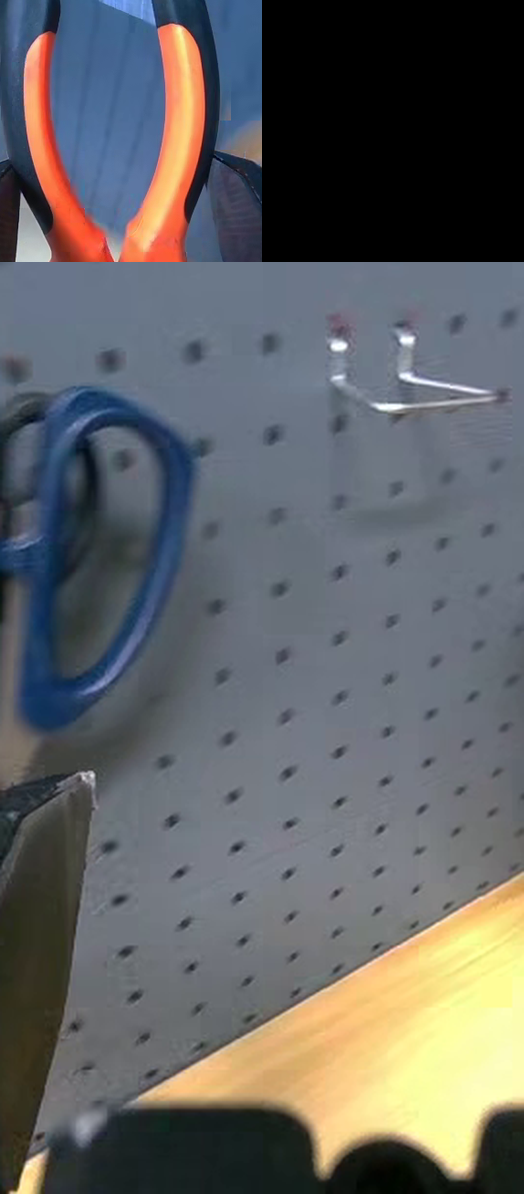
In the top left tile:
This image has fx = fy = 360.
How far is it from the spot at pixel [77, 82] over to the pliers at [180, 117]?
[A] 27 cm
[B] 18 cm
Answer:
B
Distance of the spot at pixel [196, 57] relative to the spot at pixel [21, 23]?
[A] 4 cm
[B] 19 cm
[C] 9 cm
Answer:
A
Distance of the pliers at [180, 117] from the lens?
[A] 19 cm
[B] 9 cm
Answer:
B
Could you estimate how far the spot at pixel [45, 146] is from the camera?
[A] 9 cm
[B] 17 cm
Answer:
A
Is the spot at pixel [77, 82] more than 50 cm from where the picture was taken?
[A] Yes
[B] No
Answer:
B
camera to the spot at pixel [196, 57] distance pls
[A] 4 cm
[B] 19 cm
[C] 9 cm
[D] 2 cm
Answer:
C
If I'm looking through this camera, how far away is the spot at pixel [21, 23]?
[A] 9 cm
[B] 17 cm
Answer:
A
